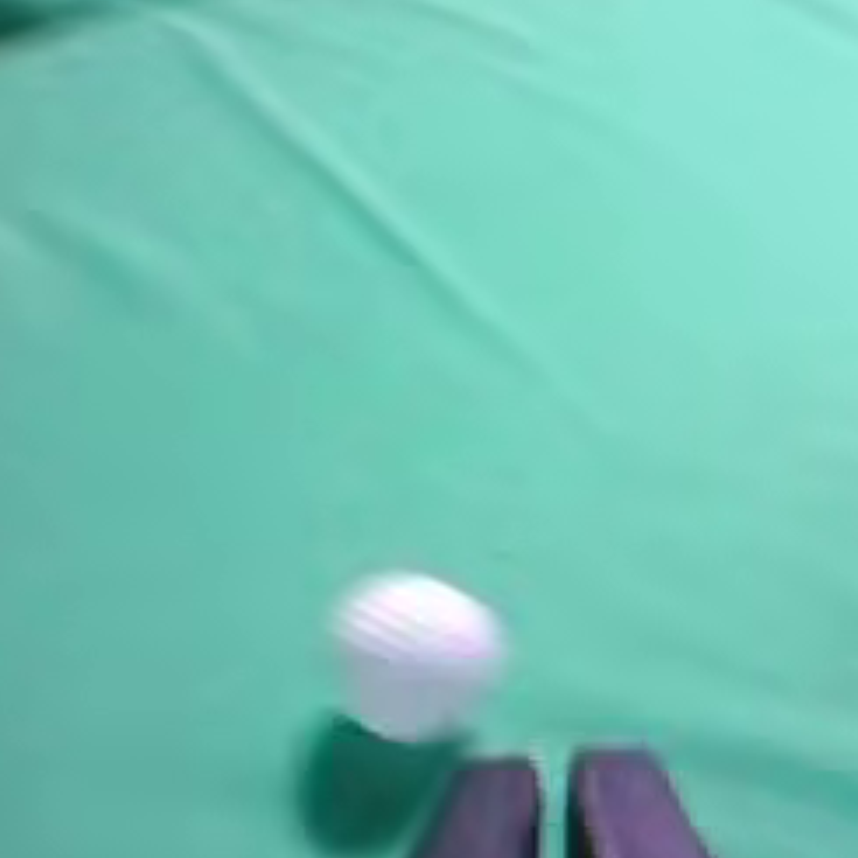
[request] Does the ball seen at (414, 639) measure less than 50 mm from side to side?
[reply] Yes
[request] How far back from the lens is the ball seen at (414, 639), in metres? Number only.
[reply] 0.403
